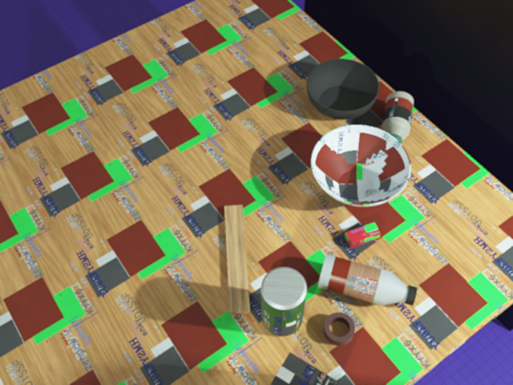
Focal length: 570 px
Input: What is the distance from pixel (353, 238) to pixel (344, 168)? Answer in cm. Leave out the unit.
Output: 15.4
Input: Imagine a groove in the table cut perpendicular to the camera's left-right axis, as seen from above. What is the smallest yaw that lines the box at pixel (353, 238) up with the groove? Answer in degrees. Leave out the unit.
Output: 72
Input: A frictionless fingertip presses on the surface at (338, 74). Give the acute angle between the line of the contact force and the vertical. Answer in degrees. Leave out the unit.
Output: 57
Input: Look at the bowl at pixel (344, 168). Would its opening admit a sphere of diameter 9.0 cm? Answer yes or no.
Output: Yes.
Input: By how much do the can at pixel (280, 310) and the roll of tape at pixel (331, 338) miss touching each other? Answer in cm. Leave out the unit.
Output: 3.4
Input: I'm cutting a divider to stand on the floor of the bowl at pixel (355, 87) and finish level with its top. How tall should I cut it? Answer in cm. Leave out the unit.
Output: 5.1
